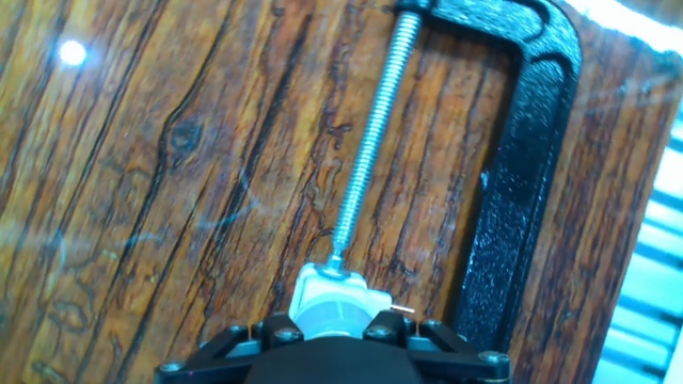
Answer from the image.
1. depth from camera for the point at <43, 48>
316 millimetres
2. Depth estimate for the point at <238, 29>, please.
324 millimetres
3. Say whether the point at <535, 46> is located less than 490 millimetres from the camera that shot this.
Yes
